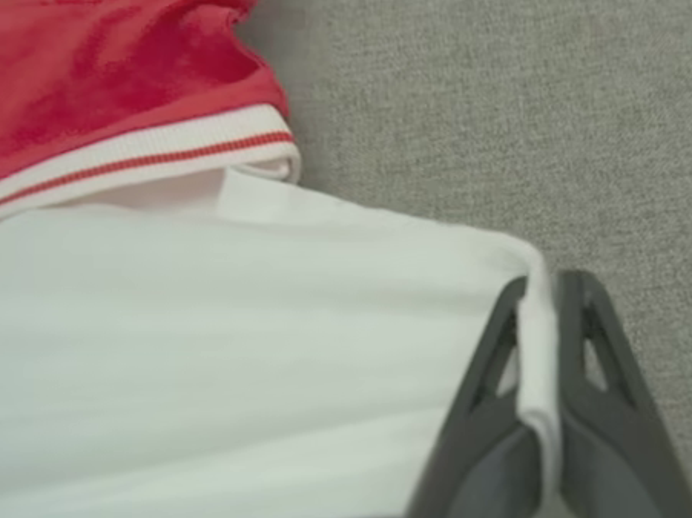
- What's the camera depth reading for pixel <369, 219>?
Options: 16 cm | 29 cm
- 16 cm
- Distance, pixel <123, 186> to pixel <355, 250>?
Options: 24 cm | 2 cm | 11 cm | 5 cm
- 5 cm
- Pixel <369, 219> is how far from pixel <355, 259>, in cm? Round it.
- 1 cm
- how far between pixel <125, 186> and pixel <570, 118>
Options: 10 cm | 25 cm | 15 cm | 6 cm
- 10 cm
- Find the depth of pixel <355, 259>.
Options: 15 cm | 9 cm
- 15 cm
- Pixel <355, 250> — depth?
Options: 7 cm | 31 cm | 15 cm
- 15 cm
